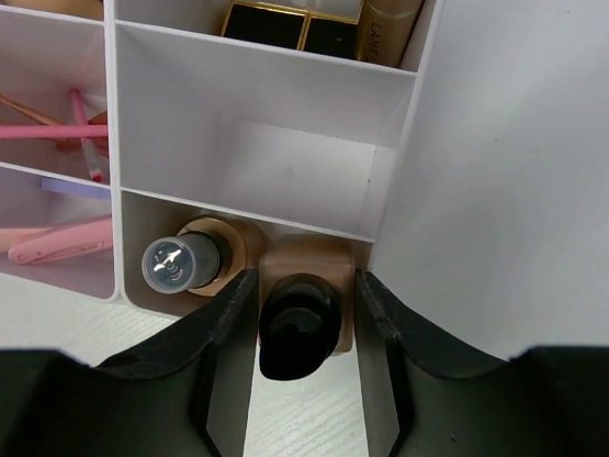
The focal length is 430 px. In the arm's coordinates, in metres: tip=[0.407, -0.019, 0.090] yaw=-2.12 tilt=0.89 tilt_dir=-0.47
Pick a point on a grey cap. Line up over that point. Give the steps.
Grey cap: pixel (183, 263)
Where the gripper would land: (305, 280)
Gap right in the picture ≈ -0.039 m
Gap up in the picture ≈ 0.007 m
Picture right, in the arm's axes = (cos(yaw), sin(yaw)) = (cos(-2.12), sin(-2.12)) = (-0.522, -0.853)
Picture up, in the arm's axes = (-sin(yaw), cos(yaw)) = (0.853, -0.522)
Move = gap right × picture right + gap up × picture up = -0.039 × (-0.522, -0.853) + 0.007 × (0.853, -0.522) = (0.026, 0.030) m
Target = tip + move = (0.407, -0.019) + (0.026, 0.030) = (0.433, 0.011) m
Length of the move = √(0.026² + 0.030²) = 0.040 m
Lined up already (within 0.02 m)? 0.040 ≥ 0.02, so no
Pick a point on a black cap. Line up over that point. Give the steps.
Black cap: pixel (302, 326)
Where the gripper would land: (305, 280)
Gap right in the picture ≈ 0.003 m
Gap up in the picture ≈ -0.009 m
Picture right, in the arm's axes = (cos(yaw), sin(yaw)) = (cos(-2.12), sin(-2.12)) = (-0.522, -0.853)
Picture up, in the arm's axes = (-sin(yaw), cos(yaw)) = (0.853, -0.522)
Move = gap right × picture right + gap up × picture up = 0.003 × (-0.522, -0.853) + (-0.009) × (0.853, -0.522) = (-0.009, 0.002) m
Target = tip + move = (0.407, -0.019) + (-0.009, 0.002) = (0.398, -0.017) m
Length of the move = √((-0.009)² + 0.002²) = 0.009 m
Lined up already (within 0.02 m)? 0.009 < 0.02, so yes
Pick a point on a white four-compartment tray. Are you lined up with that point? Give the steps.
White four-compartment tray: pixel (266, 79)
Where the gripper would land: (305, 280)
Gap right in the picture ≈ -0.014 m
Gap up in the picture ≈ 0.071 m
Picture right, in the arm's axes = (cos(yaw), sin(yaw)) = (cos(-2.12), sin(-2.12)) = (-0.522, -0.853)
Picture up, in the arm's axes = (-sin(yaw), cos(yaw)) = (0.853, -0.522)
Move = gap right × picture right + gap up × picture up = -0.014 × (-0.522, -0.853) + 0.071 × (0.853, -0.522) = (0.068, -0.025) m
Target = tip + move = (0.407, -0.019) + (0.068, -0.025) = (0.475, -0.044) m
Length of the move = √(0.068² + (-0.025)²) = 0.072 m
Lined up (within 0.02 m)? 0.072 ≥ 0.02, so no
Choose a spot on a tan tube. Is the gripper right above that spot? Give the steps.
Tan tube: pixel (395, 9)
Where the gripper would land: (305, 280)
Gap right in the picture ≈ 0.031 m
Gap up in the picture ≈ 0.088 m
Picture right, in the arm's axes = (cos(yaw), sin(yaw)) = (cos(-2.12), sin(-2.12)) = (-0.522, -0.853)
Picture up, in the arm's axes = (-sin(yaw), cos(yaw)) = (0.853, -0.522)
Move = gap right × picture right + gap up × picture up = 0.031 × (-0.522, -0.853) + 0.088 × (0.853, -0.522) = (0.059, -0.072) m
Target = tip + move = (0.407, -0.019) + (0.059, -0.072) = (0.466, -0.091) m
Length of the move = √(0.059² + (-0.072)²) = 0.093 m
Lined up (within 0.02 m)? 0.093 ≥ 0.02, so no
